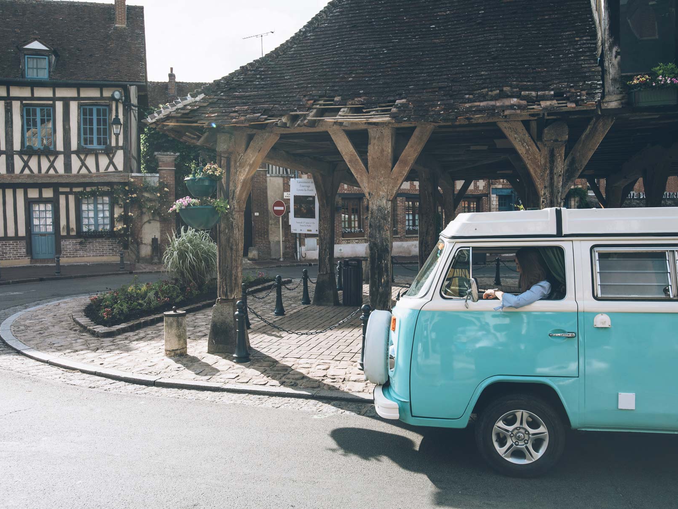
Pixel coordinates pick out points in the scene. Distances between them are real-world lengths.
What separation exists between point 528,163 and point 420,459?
4843 mm

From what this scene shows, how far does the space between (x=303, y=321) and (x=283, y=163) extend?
137 inches

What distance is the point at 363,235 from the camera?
2967 centimetres

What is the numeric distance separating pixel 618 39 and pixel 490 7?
2.64 m

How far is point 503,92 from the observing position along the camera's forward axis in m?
7.58

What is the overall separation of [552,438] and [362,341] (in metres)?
3.87

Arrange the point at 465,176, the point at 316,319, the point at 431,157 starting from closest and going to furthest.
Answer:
the point at 316,319, the point at 431,157, the point at 465,176

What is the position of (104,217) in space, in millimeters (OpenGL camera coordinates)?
(-10230, 1597, -24138)

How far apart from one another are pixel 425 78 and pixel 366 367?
5035 millimetres

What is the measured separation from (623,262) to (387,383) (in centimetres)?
219

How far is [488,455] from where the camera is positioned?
4.30 meters

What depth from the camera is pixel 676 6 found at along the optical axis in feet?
26.4

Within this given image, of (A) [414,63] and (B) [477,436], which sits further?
(A) [414,63]

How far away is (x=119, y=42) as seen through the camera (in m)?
25.3

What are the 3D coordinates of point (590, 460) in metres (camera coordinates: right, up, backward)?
(2.07, -1.69, -4.61)

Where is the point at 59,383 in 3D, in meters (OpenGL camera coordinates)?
(-3.59, -1.66, -7.08)

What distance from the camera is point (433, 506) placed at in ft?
12.4

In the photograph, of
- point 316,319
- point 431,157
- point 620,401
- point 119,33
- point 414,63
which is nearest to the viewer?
point 620,401

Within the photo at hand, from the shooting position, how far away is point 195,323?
11.1 meters

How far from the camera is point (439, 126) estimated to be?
9178 mm

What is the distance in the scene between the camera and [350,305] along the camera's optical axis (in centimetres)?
1330

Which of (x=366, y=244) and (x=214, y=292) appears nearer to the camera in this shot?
(x=214, y=292)

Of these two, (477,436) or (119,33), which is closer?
(477,436)
